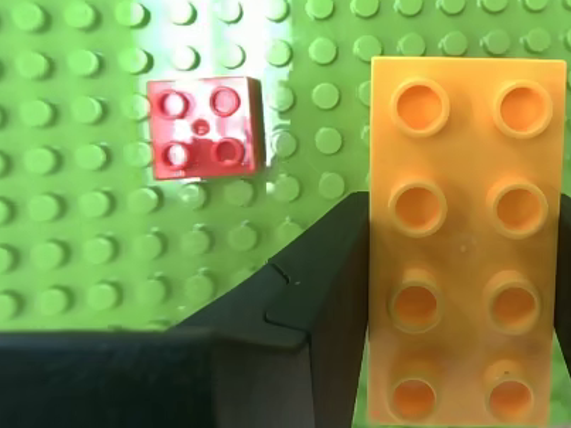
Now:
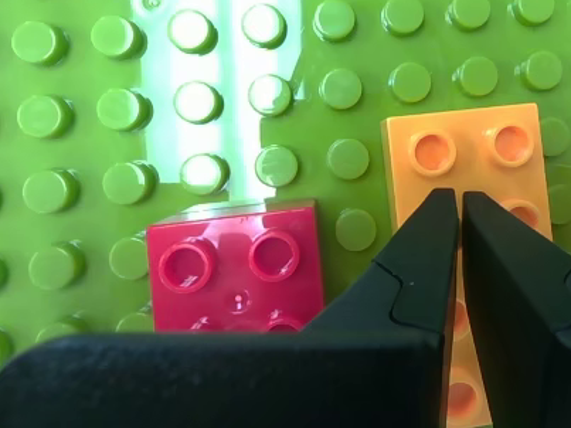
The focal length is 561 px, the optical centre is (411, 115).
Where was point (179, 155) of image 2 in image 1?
[164, 50]
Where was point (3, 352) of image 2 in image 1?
[57, 161]
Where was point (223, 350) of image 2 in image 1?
on the gripper
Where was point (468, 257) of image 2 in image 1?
on the gripper
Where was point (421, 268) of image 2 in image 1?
on the gripper
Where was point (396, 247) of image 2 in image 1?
on the gripper
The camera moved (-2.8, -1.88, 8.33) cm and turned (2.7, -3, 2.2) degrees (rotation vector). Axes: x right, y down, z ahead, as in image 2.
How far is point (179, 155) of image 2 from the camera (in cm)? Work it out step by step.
Same point in image 1: (164, 50)
Lens distortion: small
Without the rotation = (164, 50) rotated by (-2.7, 3, -2.2) degrees = (197, 86)
Disparity in y = 86 - 155 = -69 px
Pixels from centre = 86 - 115 = -29 px
Depth = (focal length · move down - pixels from centre · move ahead) / disparity = (561 · (-1.88) - (-29) · 8.33) / (-69) = (-1054.68 - (-241.57)) / (-69) = -813.11 / (-69) = 11.8 cm
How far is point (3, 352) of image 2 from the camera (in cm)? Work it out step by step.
Same point in image 1: (57, 161)
Lens distortion: small
Without the rotation = (57, 161) rotated by (-2.7, 3, -2.2) degrees = (97, 199)
Disparity in y = 199 - 352 = -153 px
Pixels from centre = 199 - 115 = 84 px
Depth = (focal length · move down - pixels from centre · move ahead) / disparity = (561 · (-1.88) - 84 · 8.33) / (-153) = (-1054.68 - 699.72) / (-153) = -1754.4 / (-153) = 11.5 cm
